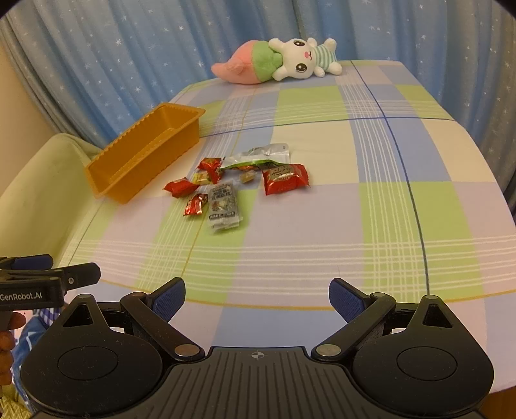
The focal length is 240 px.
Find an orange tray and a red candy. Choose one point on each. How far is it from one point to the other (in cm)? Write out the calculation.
Orange tray: pixel (122, 179), depth ≈ 39.2 cm
Red candy: pixel (283, 178), depth ≈ 31.7 cm
Offset in the image plane ≈ 28.5 cm
Depth offset = 39.2 - 31.7 = 7.5 cm
Distance = √(offset in the image plane² + depth offset²) = √(28.5² + 7.5²) = 29.5 cm
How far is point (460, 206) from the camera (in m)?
0.238
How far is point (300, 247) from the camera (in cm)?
27.8
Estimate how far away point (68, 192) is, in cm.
104.2
